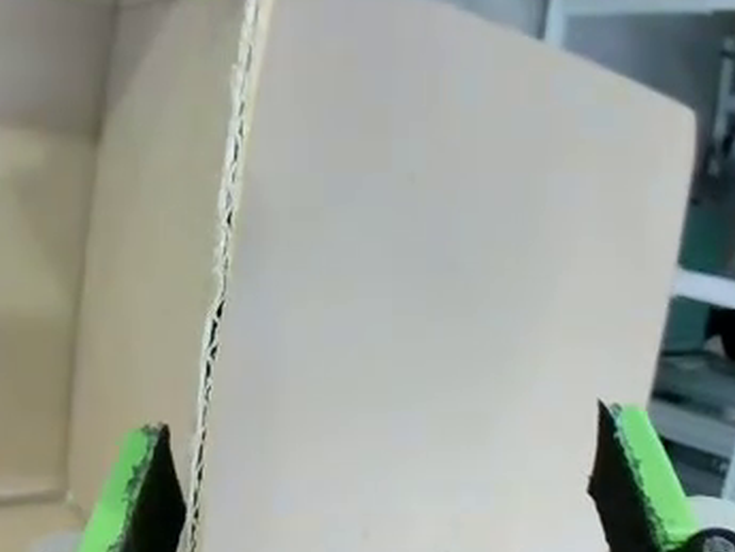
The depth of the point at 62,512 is 29.4 centimeters.
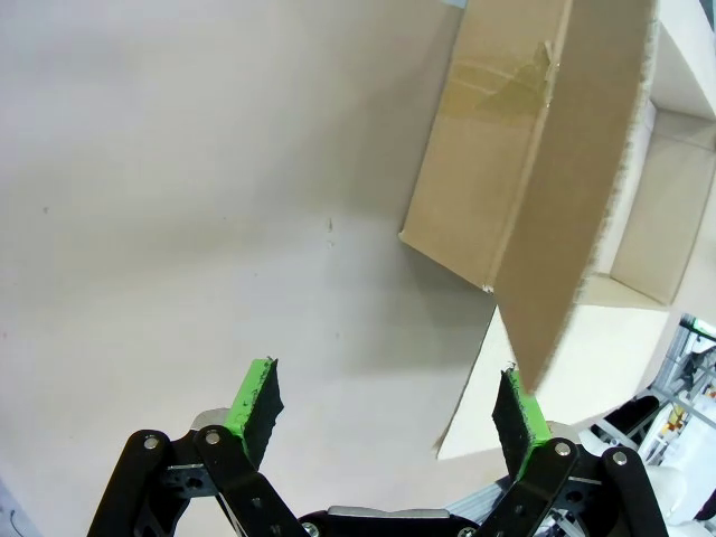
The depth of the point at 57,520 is 23.2 centimeters.
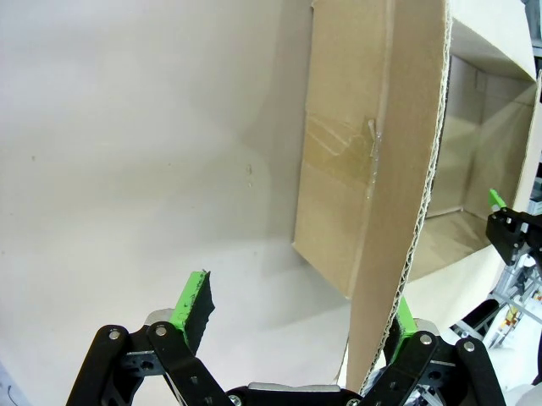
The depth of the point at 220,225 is 28.6 centimeters.
